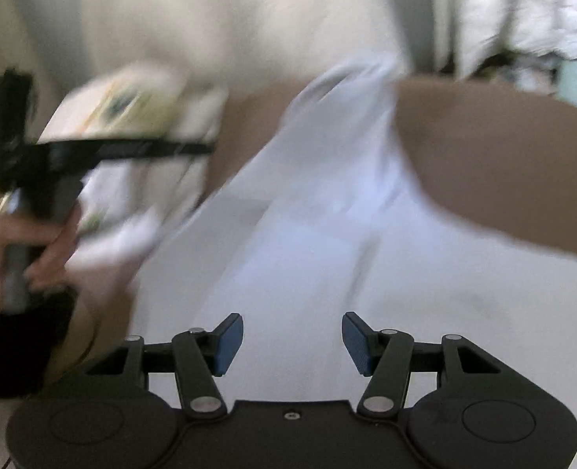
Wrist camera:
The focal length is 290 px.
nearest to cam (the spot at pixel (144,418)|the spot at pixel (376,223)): the spot at pixel (144,418)
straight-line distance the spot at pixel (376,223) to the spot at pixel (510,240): 0.14 m
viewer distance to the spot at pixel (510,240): 0.23 m
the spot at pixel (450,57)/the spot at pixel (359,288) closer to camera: the spot at pixel (359,288)
